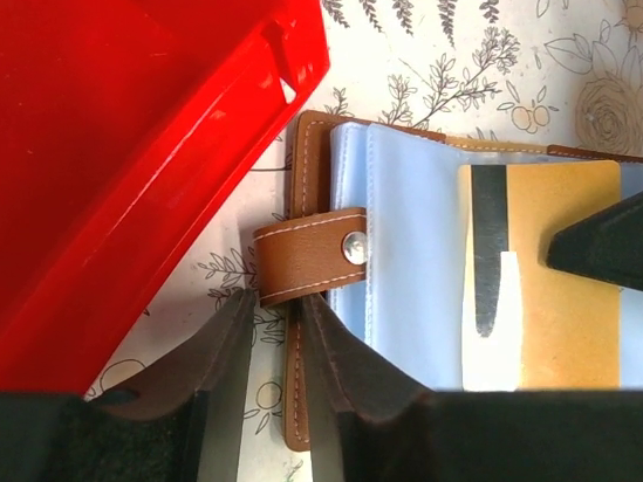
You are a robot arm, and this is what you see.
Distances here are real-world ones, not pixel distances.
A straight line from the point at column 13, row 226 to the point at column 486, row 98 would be 0.164 m long.
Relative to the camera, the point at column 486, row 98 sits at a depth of 0.192 m.
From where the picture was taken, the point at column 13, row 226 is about 0.125 m away.
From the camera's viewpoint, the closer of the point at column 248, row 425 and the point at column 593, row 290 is the point at column 248, row 425.
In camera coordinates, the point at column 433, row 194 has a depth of 0.168 m.
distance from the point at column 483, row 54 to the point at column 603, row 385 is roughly 0.125 m
